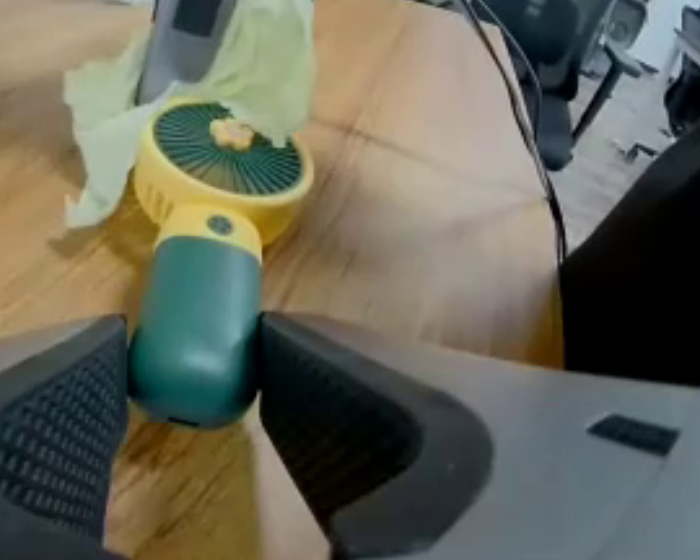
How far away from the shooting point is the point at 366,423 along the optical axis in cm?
9.1

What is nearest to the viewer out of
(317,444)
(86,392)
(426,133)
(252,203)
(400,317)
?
(86,392)

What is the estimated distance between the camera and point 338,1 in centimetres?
49.8

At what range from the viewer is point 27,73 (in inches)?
7.74

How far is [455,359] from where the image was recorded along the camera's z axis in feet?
0.32

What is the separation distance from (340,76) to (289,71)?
19.4cm

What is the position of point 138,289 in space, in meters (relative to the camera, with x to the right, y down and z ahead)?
(-0.082, 0.008, 0.147)

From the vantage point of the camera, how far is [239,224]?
13.5cm

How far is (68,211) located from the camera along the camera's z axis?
0.15 meters

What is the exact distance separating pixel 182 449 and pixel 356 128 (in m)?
0.23

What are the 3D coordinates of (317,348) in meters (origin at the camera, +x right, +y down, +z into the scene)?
(-0.008, 0.017, 0.105)

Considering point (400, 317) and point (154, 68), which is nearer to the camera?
point (154, 68)

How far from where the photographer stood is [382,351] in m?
0.10

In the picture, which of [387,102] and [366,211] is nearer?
[366,211]

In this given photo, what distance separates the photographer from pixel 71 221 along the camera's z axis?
14.9cm

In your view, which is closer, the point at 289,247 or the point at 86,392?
the point at 86,392

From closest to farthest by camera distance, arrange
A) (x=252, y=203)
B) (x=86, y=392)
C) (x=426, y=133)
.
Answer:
1. (x=86, y=392)
2. (x=252, y=203)
3. (x=426, y=133)

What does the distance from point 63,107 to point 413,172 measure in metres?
0.24

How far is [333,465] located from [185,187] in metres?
0.10

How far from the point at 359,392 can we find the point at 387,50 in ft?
1.36

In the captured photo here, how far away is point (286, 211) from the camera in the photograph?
5.81 inches

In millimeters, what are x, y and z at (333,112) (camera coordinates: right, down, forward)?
(-7, -121, 282)

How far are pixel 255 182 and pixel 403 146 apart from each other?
16.9 centimetres
